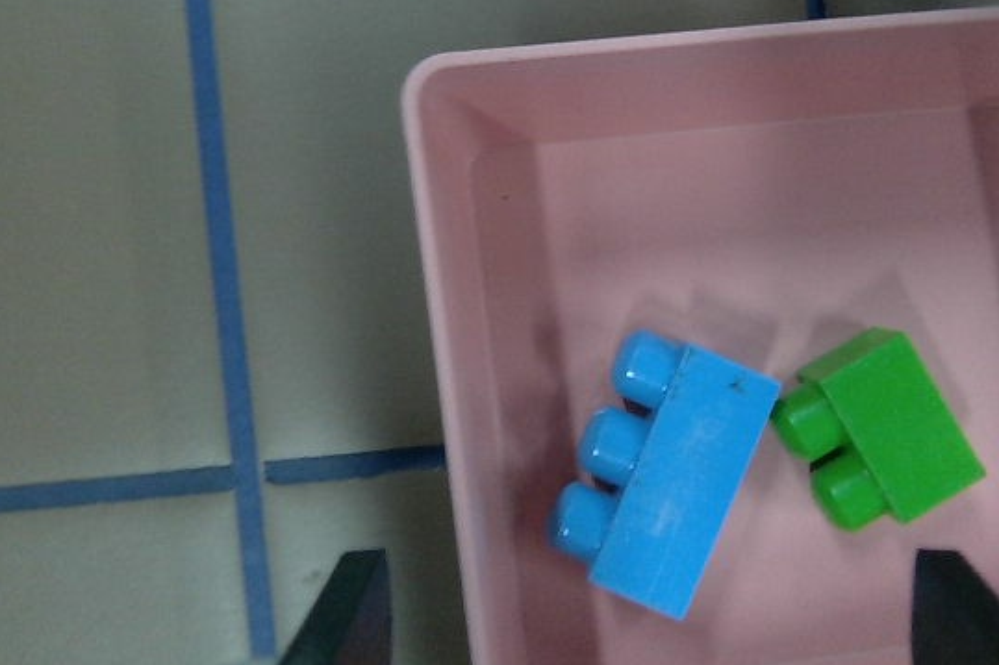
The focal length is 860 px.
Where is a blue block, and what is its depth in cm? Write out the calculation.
Pixel: (673, 462)
Endpoints: (608, 588), (707, 352)
Span in pixels = sqrt((707 - 608)^2 + (588 - 352)^2) = 256 px
Real span ≈ 9.1 cm
Distance = focal length * real span / span in pixels = 860 * 9.1 / 256 = 30.6 cm
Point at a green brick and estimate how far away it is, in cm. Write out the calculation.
Pixel: (868, 417)
Endpoints: (824, 354), (919, 514)
Span in pixels = sqrt((919 - 824)^2 + (514 - 354)^2) = 186 px
Real span ≈ 6.6 cm
Distance = focal length * real span / span in pixels = 860 * 6.6 / 186 = 30.5 cm
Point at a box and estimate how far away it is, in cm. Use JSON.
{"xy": [953, 180], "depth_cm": 35.6}
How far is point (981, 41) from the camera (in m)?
0.273
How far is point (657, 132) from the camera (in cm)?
34.7
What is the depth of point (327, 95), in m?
0.341
